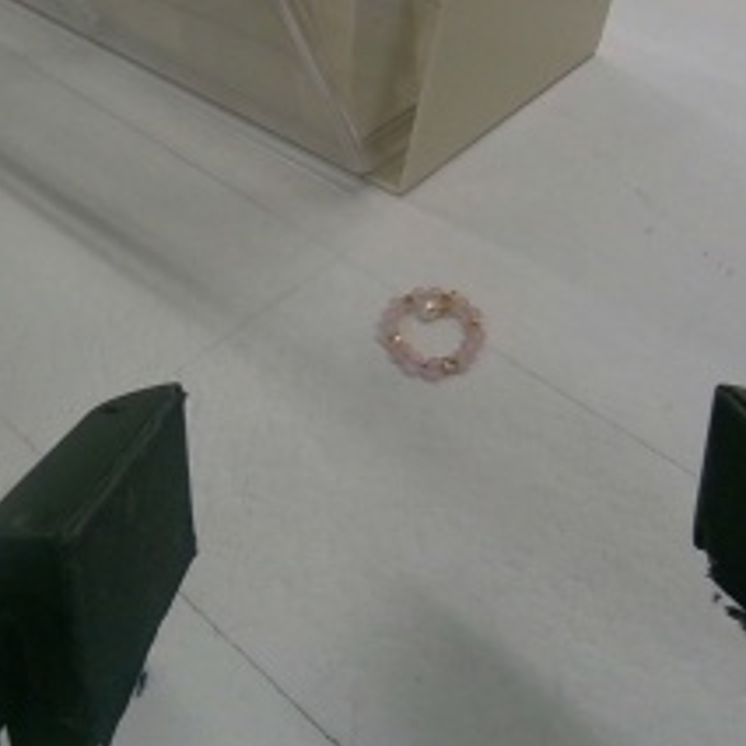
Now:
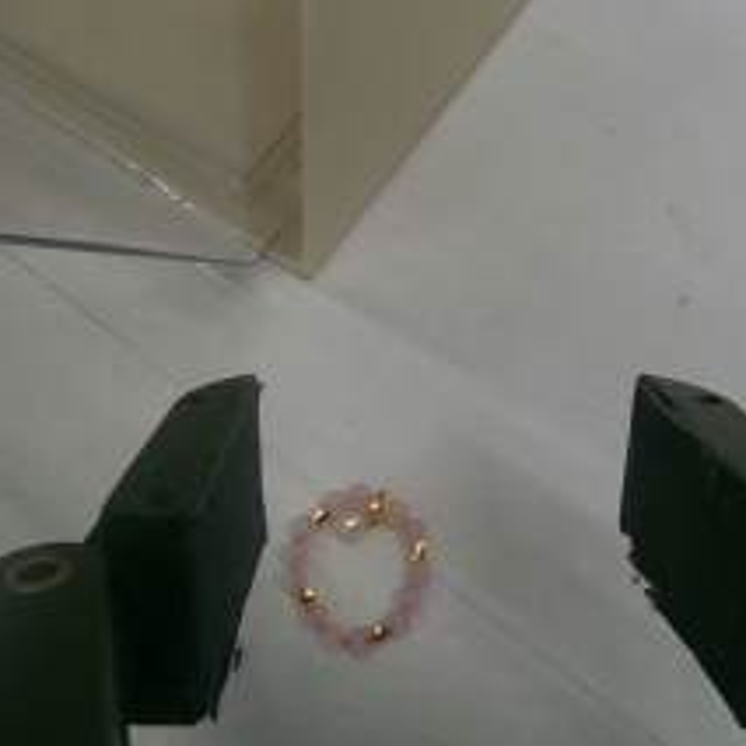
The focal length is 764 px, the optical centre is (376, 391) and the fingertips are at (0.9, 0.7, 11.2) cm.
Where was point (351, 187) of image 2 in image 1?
[438, 139]
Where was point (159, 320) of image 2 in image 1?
[297, 205]
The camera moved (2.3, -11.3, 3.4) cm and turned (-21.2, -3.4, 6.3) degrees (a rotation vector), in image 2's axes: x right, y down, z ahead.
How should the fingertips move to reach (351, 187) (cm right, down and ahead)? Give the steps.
Same point in image 1: (438, 139)
Lens distortion: small
With the camera's turn undone = (438, 139) rotated by (21.2, 3.4, -6.3) degrees = (451, -251)
Parallax in y = -251 - 187 = -438 px
Pixels from centre = -251 - 391 = -642 px
Depth = (focal length * move down - pixels from centre * move ahead) / parallax = (764 * (-11.3) - (-642) * 3.4) / (-438) = (-8633.2 - (-2182.8)) / (-438) = -6450.4 / (-438) = 14.7 cm
Right of the camera = (x - centre x) * depth / focal length = (351 - 376) * 14.7 / 764 = -0.5 cm
Down from the camera = (y - centre y) * depth / focal length = (187 - 391) * 14.7 / 764 = -3.9 cm
From the fingertips = (right, down, depth) - fingertips = (-0.5, -3.9, 14.7) - (0.9, 0.7, 11.2) = (-1.4, -4.6, 3.5) cm
Between the fingers? no
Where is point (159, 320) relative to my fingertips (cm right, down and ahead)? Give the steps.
Same point in image 1: (297, 205)
Lens distortion: small
With the camera's turn undone = (297, 205) rotated by (21.2, 3.4, -6.3) degrees = (292, -129)
Parallax in y = -129 - 320 = -449 px
Pixels from centre = -129 - 391 = -520 px
Depth = (focal length * move down - pixels from centre * move ahead) / parallax = (764 * (-11.3) - (-520) * 3.4) / (-449) = (-8633.2 - (-1768)) / (-449) = -6865.2 / (-449) = 15.3 cm
Right of the camera = (x - centre x) * depth / focal length = (159 - 376) * 15.3 / 764 = -4.3 cm
Down from the camera = (y - centre y) * depth / focal length = (320 - 391) * 15.3 / 764 = -1.4 cm
From the fingertips = (right, down, depth) - fingertips = (-4.3, -1.4, 15.3) - (0.9, 0.7, 11.2) = (-5.2, -2.1, 4.1) cm
Between the fingers? no
